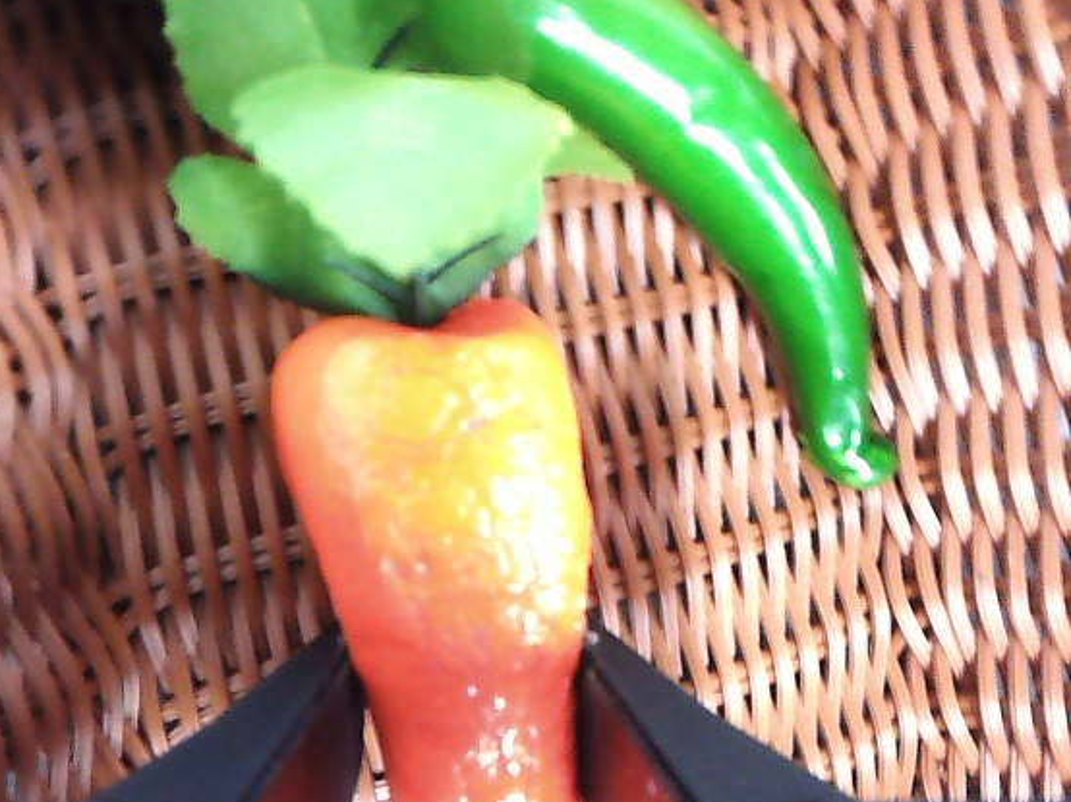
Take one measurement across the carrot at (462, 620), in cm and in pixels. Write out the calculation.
Actual span: about 3.0 cm
Edges: (344, 637), (587, 603)
Apparent span = sqrt((587 - 344)^2 + (637 - 603)^2) = 245 px
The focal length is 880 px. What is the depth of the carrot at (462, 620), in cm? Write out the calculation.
Distance from the camera = focal length * actual span / apparent span = 880 * 3.0 / 245 = 10.8 cm
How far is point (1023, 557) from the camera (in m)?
0.152
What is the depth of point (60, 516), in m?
0.130
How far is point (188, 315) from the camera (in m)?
0.136
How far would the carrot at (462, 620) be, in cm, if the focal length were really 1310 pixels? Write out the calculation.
Distance from the camera = focal length * actual span / apparent span = 1310 * 3.0 / 245 = 16.0 cm
